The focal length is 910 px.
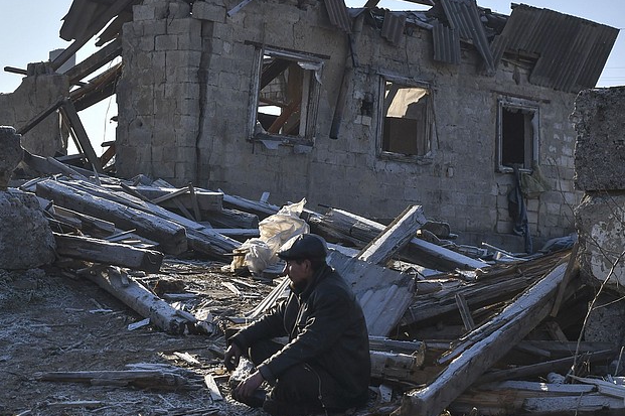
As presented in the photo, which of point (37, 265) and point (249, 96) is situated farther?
point (249, 96)

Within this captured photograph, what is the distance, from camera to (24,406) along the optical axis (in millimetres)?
5633

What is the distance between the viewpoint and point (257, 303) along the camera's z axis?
891cm

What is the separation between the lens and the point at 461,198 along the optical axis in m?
17.9

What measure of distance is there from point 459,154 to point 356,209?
9.05ft

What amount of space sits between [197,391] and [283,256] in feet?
3.64

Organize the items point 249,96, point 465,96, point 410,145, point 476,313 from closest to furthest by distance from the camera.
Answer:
point 476,313 → point 249,96 → point 465,96 → point 410,145

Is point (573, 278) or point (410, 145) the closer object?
point (573, 278)

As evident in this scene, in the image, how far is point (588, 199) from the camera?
639 centimetres

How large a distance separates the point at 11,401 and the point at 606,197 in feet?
13.7

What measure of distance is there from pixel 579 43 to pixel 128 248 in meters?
13.7

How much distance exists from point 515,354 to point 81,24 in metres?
12.4

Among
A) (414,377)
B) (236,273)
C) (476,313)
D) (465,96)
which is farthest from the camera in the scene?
(465,96)

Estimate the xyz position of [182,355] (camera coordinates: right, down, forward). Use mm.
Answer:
(-995, 1126, 6948)

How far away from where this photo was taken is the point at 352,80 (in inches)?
642

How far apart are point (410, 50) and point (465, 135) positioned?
2.08 m

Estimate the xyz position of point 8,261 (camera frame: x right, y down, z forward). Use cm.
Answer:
(-289, 51, 859)

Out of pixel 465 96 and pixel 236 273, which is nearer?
pixel 236 273

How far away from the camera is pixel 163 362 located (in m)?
6.75

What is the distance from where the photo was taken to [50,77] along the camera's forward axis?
16.8 meters

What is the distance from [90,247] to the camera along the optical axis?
892 centimetres

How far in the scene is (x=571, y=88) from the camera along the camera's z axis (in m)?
19.7

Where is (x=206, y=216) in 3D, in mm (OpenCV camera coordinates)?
(-1472, 112, 12606)
